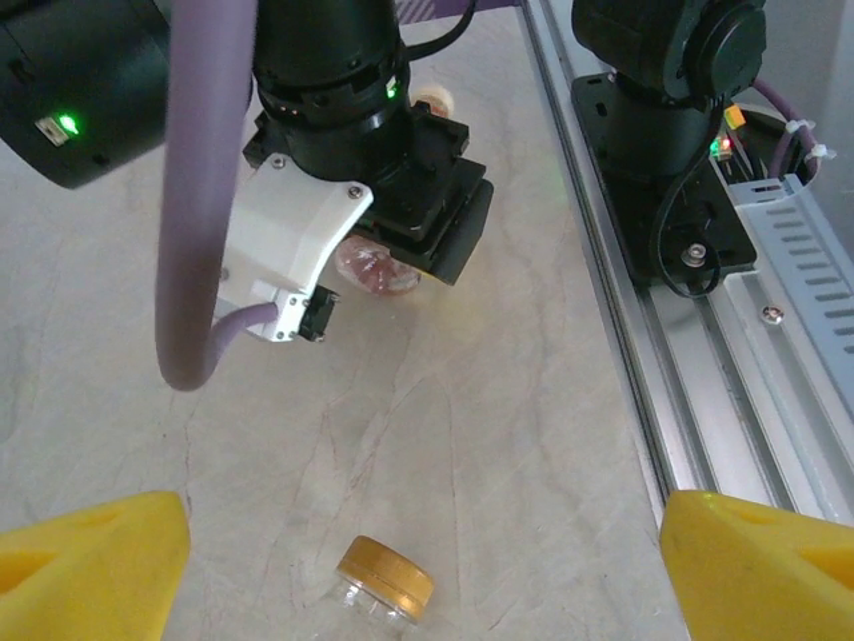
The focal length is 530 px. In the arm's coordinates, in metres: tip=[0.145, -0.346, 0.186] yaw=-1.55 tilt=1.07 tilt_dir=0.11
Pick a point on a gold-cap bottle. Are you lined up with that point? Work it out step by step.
Gold-cap bottle: pixel (384, 578)
Where the gripper would land if lowered vertically: (486, 617)
Gap right in the picture ≈ -0.036 m
Gap up in the picture ≈ 0.011 m
Picture right, in the arm's axes = (cos(yaw), sin(yaw)) = (cos(-1.55), sin(-1.55)) = (0.021, -1.000)
Picture up, in the arm's axes = (-sin(yaw), cos(yaw)) = (1.000, 0.021)
Move = gap right × picture right + gap up × picture up = -0.036 × (0.021, -1.000) + 0.011 × (1.000, 0.021) = (0.010, 0.036) m
Target = tip + move = (0.145, -0.346) + (0.010, 0.036) = (0.155, -0.310) m
Distance to move = √(0.010² + 0.036²) = 0.037 m
Lined up (within 0.02 m)? 0.037 ≥ 0.02, so no
